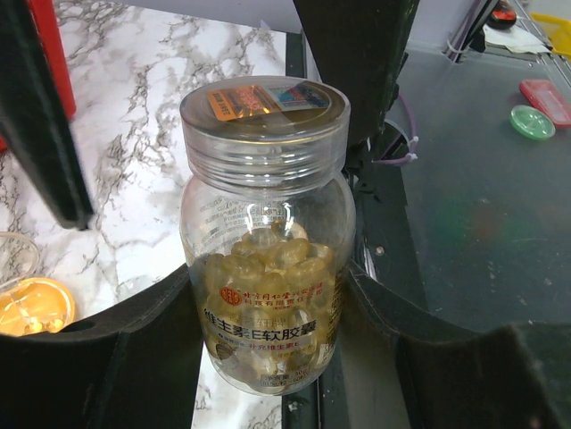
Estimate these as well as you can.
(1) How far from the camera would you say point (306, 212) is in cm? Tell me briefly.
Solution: Depth: 8.2 cm.
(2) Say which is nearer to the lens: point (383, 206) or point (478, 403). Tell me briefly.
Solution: Looks like point (478, 403).
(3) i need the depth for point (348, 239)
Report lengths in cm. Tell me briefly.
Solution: Depth: 9.8 cm.
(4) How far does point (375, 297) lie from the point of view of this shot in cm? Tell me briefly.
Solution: Depth: 9.6 cm.
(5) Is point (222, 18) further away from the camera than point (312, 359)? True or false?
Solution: true
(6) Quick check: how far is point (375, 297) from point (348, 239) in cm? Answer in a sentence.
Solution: It comes to 1.7 cm.
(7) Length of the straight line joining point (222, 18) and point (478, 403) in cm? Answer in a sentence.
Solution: It's about 71.4 cm.
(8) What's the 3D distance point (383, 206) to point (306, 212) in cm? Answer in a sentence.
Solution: The distance is about 37.9 cm.
